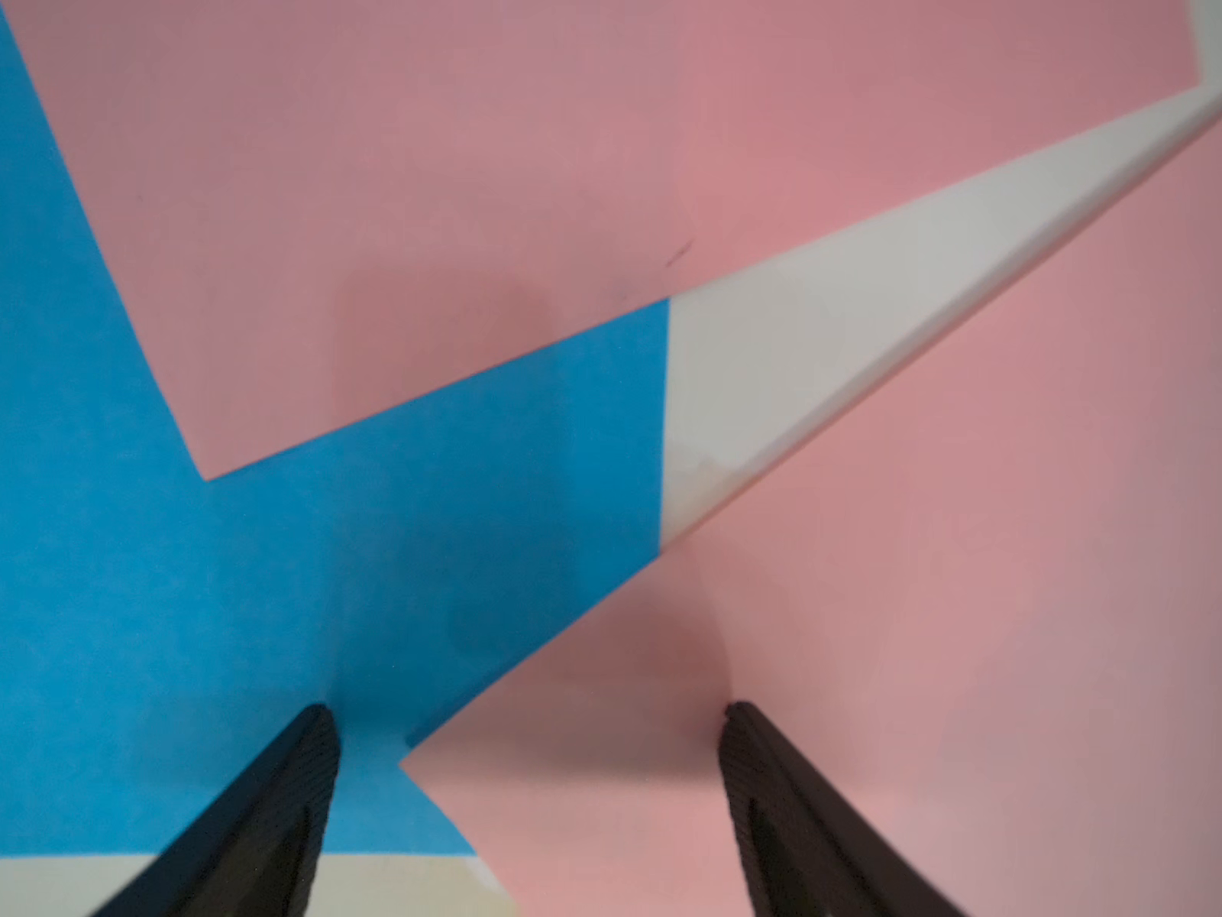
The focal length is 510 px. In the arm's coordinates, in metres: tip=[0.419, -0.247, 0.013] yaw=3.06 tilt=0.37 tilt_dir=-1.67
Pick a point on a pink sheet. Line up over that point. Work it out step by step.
Pink sheet: pixel (380, 192)
Going straight down, the gripper lands at: (537, 712)
Offset right in the image ≈ -0.026 m
Offset up in the image ≈ 0.090 m
Image right, in the arm's axes = (cos(yaw), sin(yaw)) = (cos(3.06), sin(3.06)) = (-0.997, 0.082)
Image up, in the arm's axes = (-sin(yaw), cos(yaw)) = (-0.082, -0.997)
Move = offset right × image right + offset up × image up = -0.026 × (-0.997, 0.082) + 0.090 × (-0.082, -0.997) = (0.019, -0.092) m
Goal = tip + move = (0.419, -0.247) + (0.019, -0.092) = (0.438, -0.339) m
Distance to move = √(0.019² + (-0.092)²) = 0.094 m
Lined up before moving (within 0.02 m)? 0.094 ≥ 0.02, so no
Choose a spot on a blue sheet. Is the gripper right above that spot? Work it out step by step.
Blue sheet: pixel (85, 619)
Going straight down, the gripper lands at: (537, 712)
Offset right in the image ≈ -0.085 m
Offset up in the image ≈ 0.019 m
Image right, in the arm's axes = (cos(yaw), sin(yaw)) = (cos(3.06), sin(3.06)) = (-0.997, 0.082)
Image up, in the arm's axes = (-sin(yaw), cos(yaw)) = (-0.082, -0.997)
Move = offset right × image right + offset up × image up = -0.085 × (-0.997, 0.082) + 0.019 × (-0.082, -0.997) = (0.083, -0.026) m
Goal = tip + move = (0.419, -0.247) + (0.083, -0.026) = (0.502, -0.273) m
Distance to move = √(0.083² + (-0.026)²) = 0.087 m
Lined up (within 0.02 m)? 0.087 ≥ 0.02, so no
